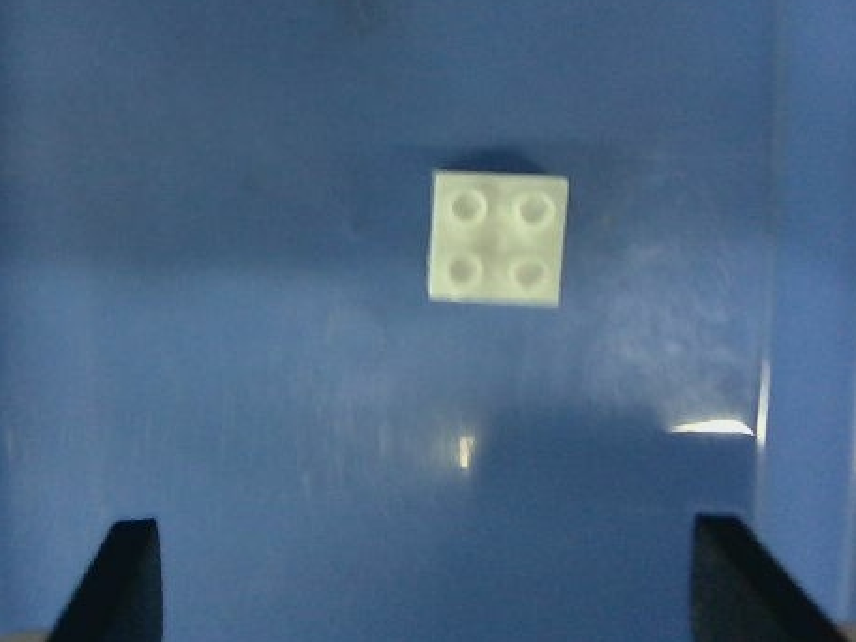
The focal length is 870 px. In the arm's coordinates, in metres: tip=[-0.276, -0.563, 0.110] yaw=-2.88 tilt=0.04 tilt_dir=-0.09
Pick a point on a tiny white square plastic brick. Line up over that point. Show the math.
Tiny white square plastic brick: pixel (496, 248)
Where the gripper would land: (417, 392)
Error right in the picture ~ 0.021 m
Error up in the picture ~ 0.043 m
Picture right, in the arm's axes = (cos(yaw), sin(yaw)) = (cos(-2.88), sin(-2.88)) = (-0.966, -0.259)
Picture up, in the arm's axes = (-sin(yaw), cos(yaw)) = (0.259, -0.966)
Move = error right * picture right + error up * picture up = 0.021 * (-0.966, -0.259) + 0.043 * (0.259, -0.966) = (-0.009, -0.047) m
New position = tip + move = (-0.276, -0.563) + (-0.009, -0.047) = (-0.285, -0.610) m
Distance to move = sqrt((-0.009)**2 + (-0.047)**2) = 0.048 m
Already lined up (within 0.02 m)? 0.048 >= 0.02, so no
